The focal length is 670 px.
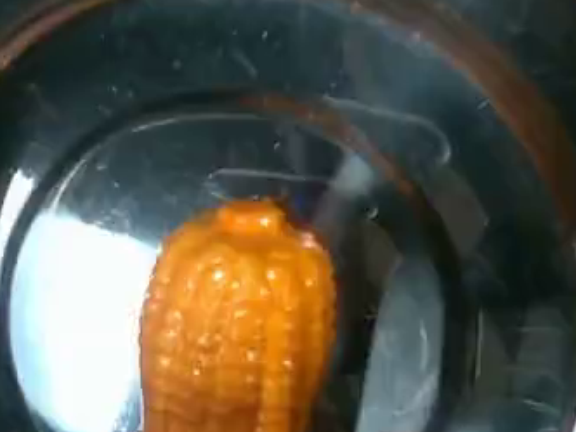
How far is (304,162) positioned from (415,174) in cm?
3.2

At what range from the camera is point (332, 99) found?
19.5 cm

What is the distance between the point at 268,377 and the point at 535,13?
11.8 centimetres

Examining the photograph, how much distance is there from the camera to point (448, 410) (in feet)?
0.64

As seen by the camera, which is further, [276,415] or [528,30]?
[528,30]

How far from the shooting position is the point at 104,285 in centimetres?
19.9

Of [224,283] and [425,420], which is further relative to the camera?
[425,420]

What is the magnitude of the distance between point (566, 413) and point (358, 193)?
0.08 meters

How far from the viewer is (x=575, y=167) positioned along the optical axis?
0.620 feet

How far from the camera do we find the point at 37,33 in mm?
195

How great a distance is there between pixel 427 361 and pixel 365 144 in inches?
2.54

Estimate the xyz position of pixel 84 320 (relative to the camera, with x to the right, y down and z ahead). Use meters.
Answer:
(-0.062, 0.032, 0.200)

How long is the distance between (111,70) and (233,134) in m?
0.04

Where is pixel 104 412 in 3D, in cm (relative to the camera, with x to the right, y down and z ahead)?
(-5.6, 6.0, 20.0)

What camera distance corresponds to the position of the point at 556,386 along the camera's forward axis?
192mm

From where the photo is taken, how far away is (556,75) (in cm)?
18.5

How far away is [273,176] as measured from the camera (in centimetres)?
19.4

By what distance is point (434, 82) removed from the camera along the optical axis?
193 millimetres

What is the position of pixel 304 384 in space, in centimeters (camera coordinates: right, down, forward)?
(0.4, 4.0, 16.2)

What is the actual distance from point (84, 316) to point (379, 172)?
0.10 metres

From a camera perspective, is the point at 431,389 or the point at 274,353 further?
the point at 431,389
